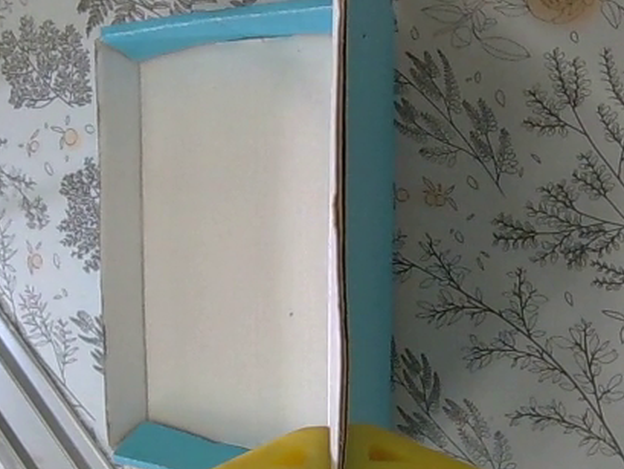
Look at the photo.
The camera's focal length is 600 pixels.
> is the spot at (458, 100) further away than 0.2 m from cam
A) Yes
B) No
A) Yes
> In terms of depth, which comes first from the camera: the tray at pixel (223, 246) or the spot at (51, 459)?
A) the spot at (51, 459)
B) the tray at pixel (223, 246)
B) the tray at pixel (223, 246)
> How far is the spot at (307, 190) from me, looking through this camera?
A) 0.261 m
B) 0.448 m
A) 0.261 m
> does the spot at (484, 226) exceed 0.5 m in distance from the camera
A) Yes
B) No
B) No
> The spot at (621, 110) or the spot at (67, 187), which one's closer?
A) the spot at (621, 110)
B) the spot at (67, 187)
A) the spot at (621, 110)
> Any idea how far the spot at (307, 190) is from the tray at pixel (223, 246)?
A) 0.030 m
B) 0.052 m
B) 0.052 m
